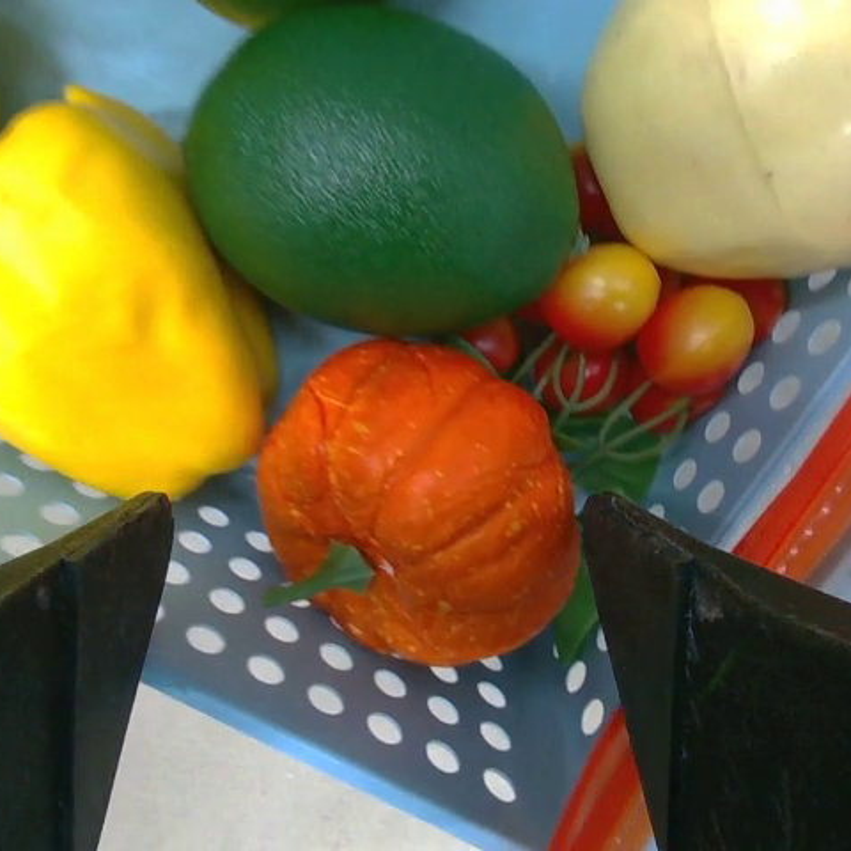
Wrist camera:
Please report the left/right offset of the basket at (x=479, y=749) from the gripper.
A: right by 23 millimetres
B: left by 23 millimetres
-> A
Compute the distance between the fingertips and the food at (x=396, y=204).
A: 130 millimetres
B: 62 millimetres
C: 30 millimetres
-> B
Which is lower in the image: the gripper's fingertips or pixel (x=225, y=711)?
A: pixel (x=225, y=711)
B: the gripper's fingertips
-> A
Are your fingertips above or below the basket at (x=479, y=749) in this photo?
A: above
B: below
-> A
